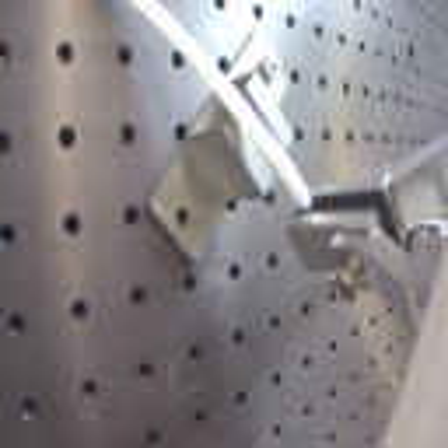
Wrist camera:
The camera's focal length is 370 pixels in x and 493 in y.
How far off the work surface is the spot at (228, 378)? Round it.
It's 0.00 meters up.
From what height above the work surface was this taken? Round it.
The camera is at 0.14 meters.
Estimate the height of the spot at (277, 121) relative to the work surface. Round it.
It's 0.03 meters up.
